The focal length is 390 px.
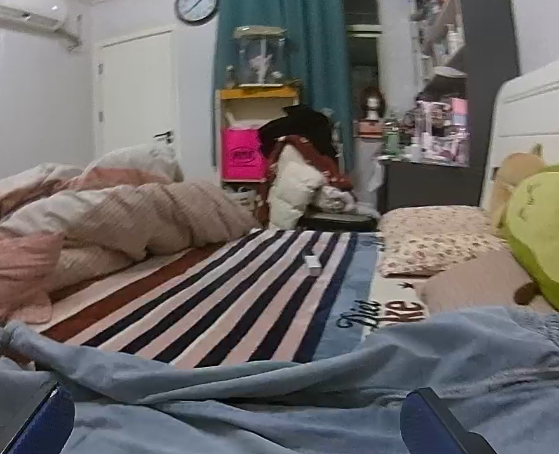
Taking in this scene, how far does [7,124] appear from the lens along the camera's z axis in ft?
8.082

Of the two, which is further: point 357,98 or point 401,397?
point 357,98

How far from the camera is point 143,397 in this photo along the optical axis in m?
0.412

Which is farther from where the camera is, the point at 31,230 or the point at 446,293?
the point at 31,230

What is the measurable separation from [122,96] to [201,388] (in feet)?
11.975

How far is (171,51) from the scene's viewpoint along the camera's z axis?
3.256 metres

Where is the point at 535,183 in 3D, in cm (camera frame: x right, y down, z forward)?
(48.8, -9.6, 62.6)

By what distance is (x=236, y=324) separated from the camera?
69.6 centimetres

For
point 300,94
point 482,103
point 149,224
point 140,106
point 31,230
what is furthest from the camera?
point 140,106

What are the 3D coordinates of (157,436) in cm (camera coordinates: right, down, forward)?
(-12.9, 22.5, 36.3)

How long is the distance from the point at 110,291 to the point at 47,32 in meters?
3.191

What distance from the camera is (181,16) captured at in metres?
3.158

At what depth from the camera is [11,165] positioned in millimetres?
2540

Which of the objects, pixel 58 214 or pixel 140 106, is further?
pixel 140 106

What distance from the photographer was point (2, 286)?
61.0cm

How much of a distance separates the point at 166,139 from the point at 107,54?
115.6 centimetres

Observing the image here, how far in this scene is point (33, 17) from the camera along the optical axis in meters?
2.422

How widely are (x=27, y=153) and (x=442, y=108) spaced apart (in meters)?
3.077

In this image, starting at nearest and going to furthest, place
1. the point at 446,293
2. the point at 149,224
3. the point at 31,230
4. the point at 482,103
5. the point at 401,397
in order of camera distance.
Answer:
the point at 401,397
the point at 446,293
the point at 31,230
the point at 149,224
the point at 482,103

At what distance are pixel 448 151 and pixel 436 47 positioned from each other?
0.993 meters

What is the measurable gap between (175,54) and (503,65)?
282.3cm

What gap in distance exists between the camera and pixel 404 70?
9.530 feet

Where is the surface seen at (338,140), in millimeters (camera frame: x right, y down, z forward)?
(472, -689, 3036)
